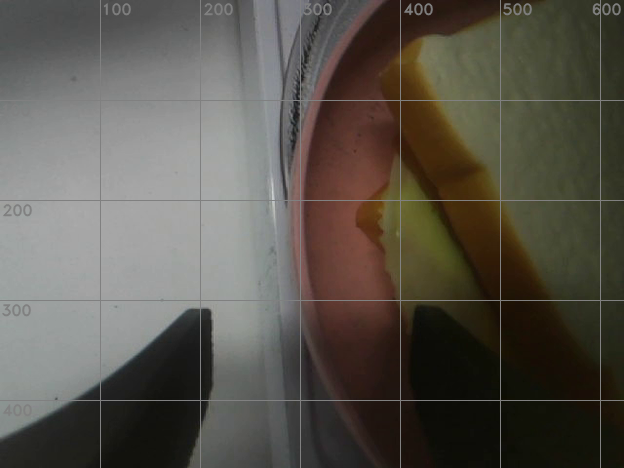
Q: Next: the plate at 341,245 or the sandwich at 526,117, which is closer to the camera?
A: The sandwich.
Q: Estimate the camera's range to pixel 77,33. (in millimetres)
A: Roughly 201 mm.
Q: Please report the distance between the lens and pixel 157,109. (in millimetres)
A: Roughly 205 mm.
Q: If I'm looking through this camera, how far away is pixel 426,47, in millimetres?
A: Roughly 131 mm.
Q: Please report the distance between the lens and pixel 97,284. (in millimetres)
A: Roughly 187 mm.
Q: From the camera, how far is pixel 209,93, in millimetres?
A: Roughly 214 mm.
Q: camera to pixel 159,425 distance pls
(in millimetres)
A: Roughly 81 mm.
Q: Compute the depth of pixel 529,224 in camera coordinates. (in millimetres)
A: Roughly 131 mm.
